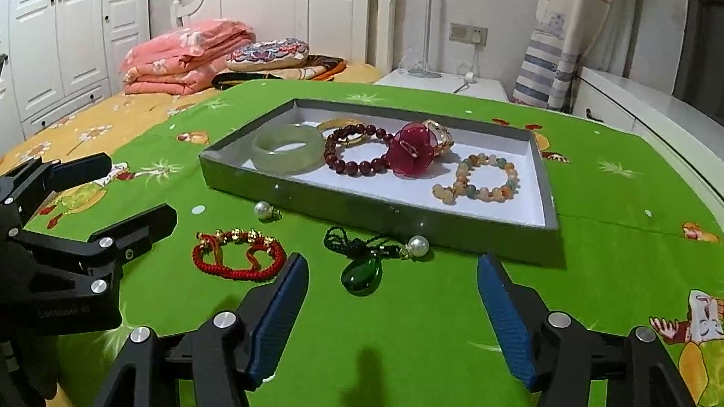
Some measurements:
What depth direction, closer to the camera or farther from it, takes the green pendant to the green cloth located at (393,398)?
closer

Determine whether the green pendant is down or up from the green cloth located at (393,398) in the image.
up

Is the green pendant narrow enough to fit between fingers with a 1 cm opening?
no

